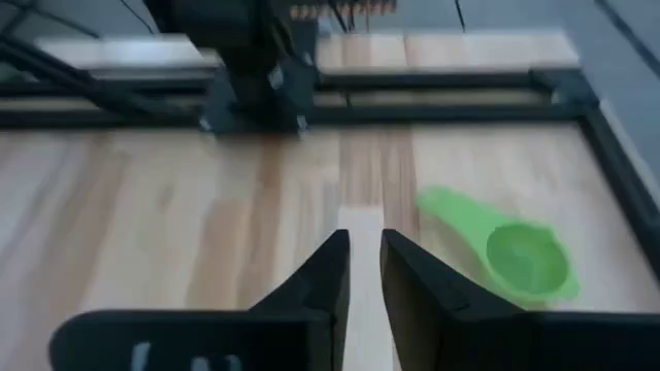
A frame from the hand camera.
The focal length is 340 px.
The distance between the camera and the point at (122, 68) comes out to 16.9 inches.
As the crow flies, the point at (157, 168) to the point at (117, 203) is 2.1 inches.
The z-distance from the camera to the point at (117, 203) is 13.3 inches.
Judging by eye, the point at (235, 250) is 12.0 inches from the camera.
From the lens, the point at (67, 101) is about 15.9 inches away.
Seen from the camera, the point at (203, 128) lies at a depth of 14.1 inches.
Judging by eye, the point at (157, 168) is 14.1 inches from the camera.
